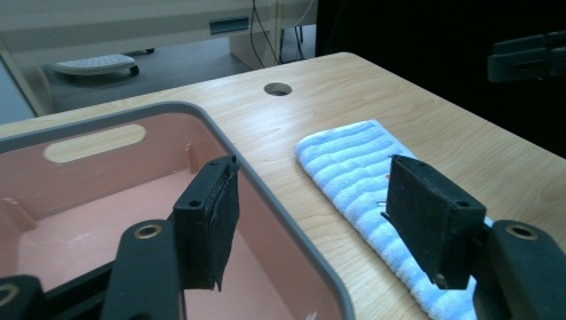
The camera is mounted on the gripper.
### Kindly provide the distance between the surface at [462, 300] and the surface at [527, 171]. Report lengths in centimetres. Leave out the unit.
25.1

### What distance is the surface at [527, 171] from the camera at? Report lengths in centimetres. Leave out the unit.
37.8

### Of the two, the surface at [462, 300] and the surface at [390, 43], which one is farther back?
surface at [390, 43]

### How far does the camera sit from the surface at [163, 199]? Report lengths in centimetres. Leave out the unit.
30.1

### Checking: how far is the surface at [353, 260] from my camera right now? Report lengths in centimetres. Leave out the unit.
26.7

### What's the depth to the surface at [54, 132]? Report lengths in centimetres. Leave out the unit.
24.9

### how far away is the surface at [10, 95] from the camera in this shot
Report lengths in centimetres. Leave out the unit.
108.5

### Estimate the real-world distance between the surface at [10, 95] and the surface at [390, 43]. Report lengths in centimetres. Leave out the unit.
151.0

